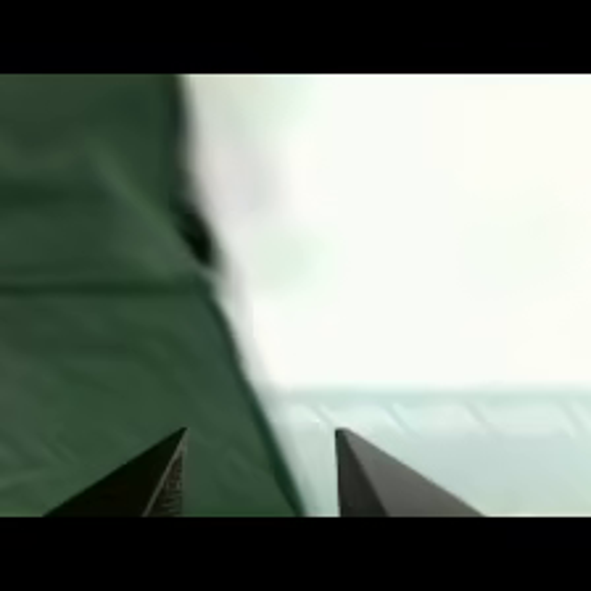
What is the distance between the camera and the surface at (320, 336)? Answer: 27.8 cm
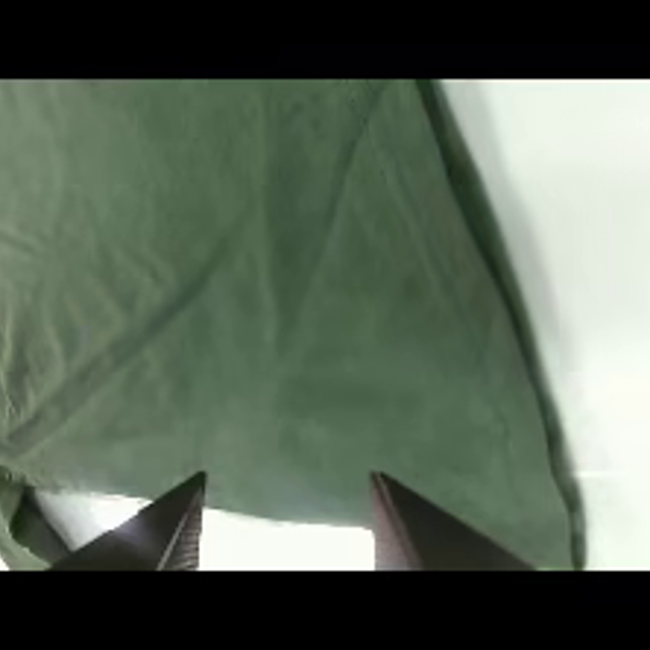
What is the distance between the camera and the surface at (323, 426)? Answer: 25.8 cm
